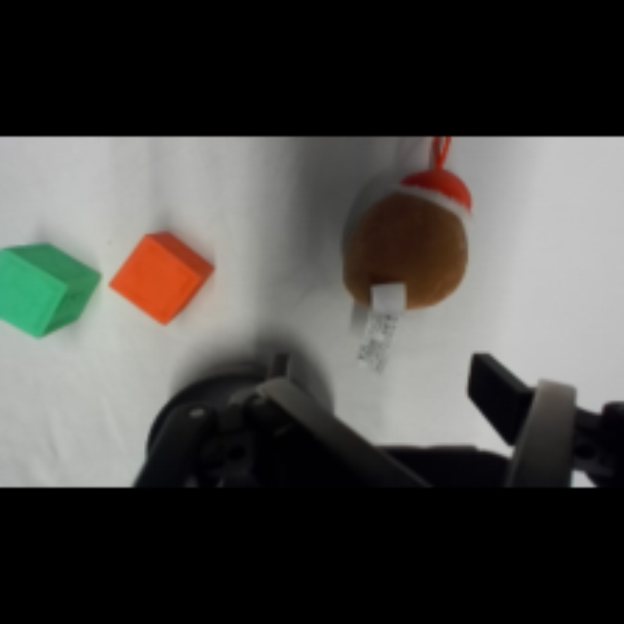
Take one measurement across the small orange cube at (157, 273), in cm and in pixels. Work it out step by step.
Actual size ~ 5.8 cm
Endpoints: (131, 253), (191, 298)
Size in the image = sqrt((191 - 131)**2 + (298 - 253)**2) = 75 px
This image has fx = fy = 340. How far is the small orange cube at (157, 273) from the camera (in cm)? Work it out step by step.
Depth = focal length * actual size / size in the image = 340 * 5.8 / 75 = 26.3 cm
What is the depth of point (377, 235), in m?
0.261
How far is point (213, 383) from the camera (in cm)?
29.6
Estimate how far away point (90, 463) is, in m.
0.373
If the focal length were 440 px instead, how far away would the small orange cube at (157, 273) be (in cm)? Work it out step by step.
Depth = focal length * actual size / size in the image = 440 * 5.8 / 75 = 34.0 cm
